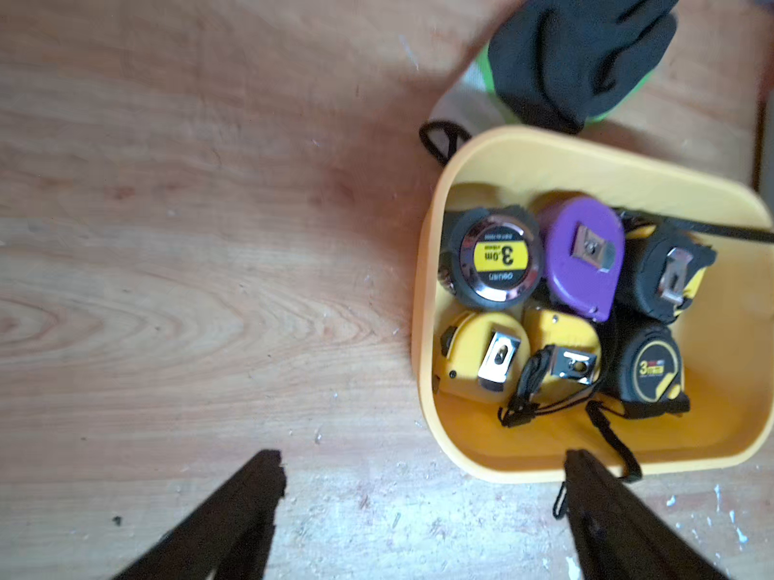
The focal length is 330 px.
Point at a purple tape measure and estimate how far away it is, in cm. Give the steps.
Pixel: (583, 228)
Edges: (577, 197), (593, 320)
Span in the image = sqrt((593 - 577)**2 + (320 - 197)**2) = 124 px
Actual span ~ 7.9 cm
Distance from the camera = focal length * actual span / span in the image = 330 * 7.9 / 124 = 21.0 cm
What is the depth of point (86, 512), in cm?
16.5
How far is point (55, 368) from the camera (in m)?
0.164
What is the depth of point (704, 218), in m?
0.238
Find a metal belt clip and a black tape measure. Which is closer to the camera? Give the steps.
Metal belt clip: at (673, 281), depth ~ 23.3 cm
Black tape measure: at (489, 244), depth ~ 19.2 cm
Depths: 19.2 < 23.3
Answer: black tape measure
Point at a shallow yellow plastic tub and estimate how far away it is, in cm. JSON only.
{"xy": [518, 164], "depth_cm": 19.4}
